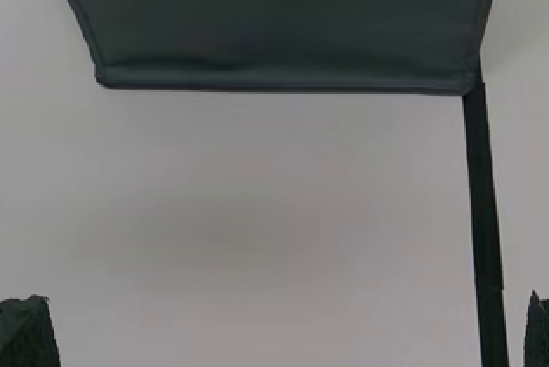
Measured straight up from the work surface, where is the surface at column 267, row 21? roughly 6.4 cm
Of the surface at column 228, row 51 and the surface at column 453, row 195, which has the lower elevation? the surface at column 453, row 195
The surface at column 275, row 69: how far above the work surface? roughly 1.6 cm
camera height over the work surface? roughly 43.3 cm
